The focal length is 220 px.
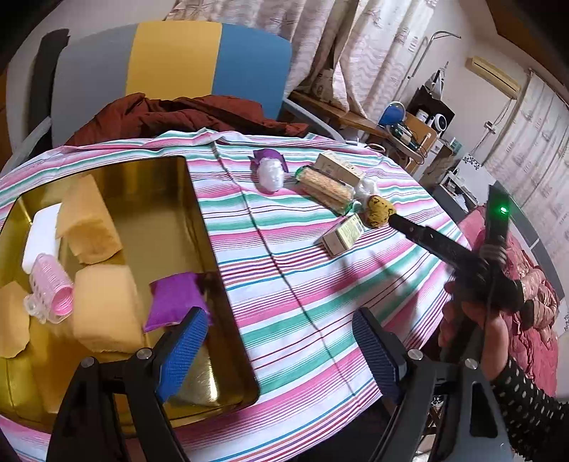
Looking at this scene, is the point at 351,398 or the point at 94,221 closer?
the point at 94,221

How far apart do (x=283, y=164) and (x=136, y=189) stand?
259mm

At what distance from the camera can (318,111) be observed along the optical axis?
3.333 feet

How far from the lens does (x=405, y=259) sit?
0.341 m

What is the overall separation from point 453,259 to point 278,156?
0.339 metres

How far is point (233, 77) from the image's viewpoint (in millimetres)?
732

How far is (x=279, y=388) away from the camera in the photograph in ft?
0.522

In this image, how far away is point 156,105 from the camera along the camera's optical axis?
0.444 meters

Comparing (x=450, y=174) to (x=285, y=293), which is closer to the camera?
(x=285, y=293)

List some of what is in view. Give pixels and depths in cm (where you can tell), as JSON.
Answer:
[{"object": "chair", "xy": [171, 71]}, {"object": "pink hair roller", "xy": [52, 297]}, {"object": "gold tray", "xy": [199, 227], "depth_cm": 19.9}, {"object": "small green-and-cream box", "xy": [343, 236], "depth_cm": 26.6}, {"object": "cluttered desk", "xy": [402, 132], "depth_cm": 148.2}, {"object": "white bar", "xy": [39, 233]}]

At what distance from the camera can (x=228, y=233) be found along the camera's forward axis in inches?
9.97

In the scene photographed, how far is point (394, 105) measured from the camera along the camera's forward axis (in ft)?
5.002

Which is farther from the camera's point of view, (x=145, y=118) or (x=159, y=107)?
(x=159, y=107)

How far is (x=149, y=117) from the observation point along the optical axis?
392 mm

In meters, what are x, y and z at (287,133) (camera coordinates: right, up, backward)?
(0.024, 0.365, -0.625)

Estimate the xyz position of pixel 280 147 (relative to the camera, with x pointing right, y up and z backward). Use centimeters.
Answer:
(0.1, 23.7, -47.3)

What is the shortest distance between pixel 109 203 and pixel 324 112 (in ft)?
3.657

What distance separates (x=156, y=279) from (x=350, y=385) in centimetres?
21.9
